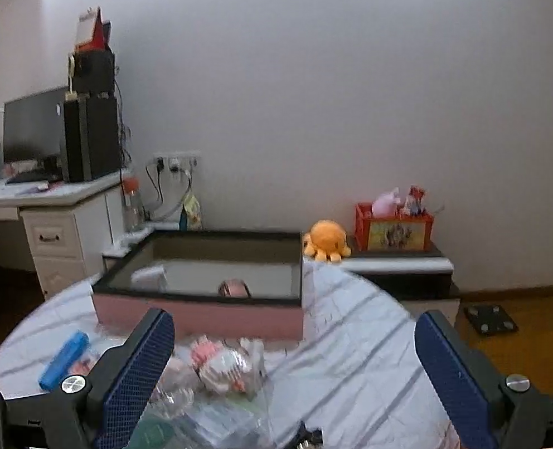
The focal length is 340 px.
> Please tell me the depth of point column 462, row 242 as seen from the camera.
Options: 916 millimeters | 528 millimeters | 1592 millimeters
1592 millimeters
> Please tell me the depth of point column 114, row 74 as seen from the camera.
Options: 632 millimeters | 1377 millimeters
1377 millimeters
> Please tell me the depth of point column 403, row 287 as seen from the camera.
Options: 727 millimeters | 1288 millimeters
1288 millimeters
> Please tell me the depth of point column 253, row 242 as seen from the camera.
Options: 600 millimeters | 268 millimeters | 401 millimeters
600 millimeters
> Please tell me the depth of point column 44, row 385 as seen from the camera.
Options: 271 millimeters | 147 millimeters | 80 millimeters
271 millimeters
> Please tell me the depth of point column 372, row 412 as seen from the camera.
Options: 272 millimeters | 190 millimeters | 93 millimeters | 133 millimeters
272 millimeters
